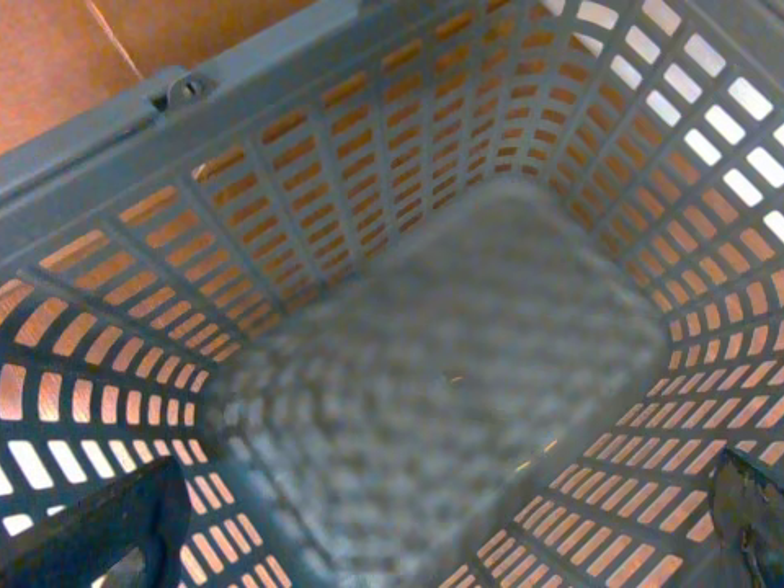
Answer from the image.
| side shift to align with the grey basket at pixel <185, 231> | 13.8 centimeters to the left. |
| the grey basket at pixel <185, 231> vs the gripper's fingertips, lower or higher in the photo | Higher. |
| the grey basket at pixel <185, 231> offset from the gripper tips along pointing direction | 18.8 centimeters. |
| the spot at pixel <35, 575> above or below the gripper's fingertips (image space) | Below. |
